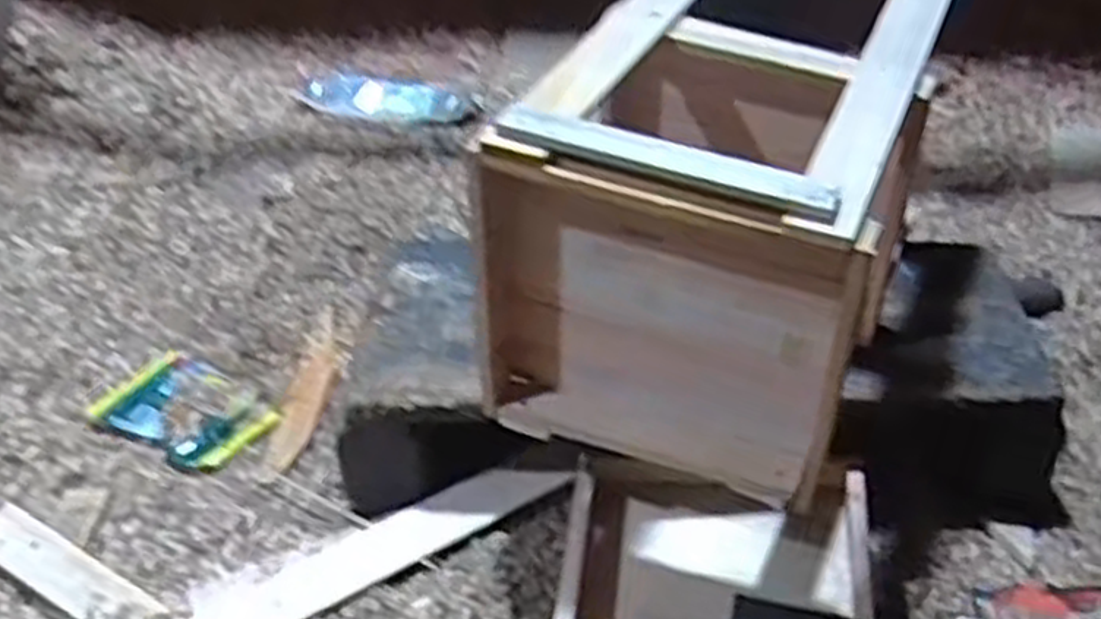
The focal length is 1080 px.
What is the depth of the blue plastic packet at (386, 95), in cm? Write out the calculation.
Edge pixels: (296, 90), (479, 112)
Physical size: about 19.7 cm
Apparent size = sqrt((479 - 296)^2 + (112 - 90)^2) = 184 px
Distance = focal length * physical size / apparent size = 1080 * 19.7 / 184 = 115.6 cm
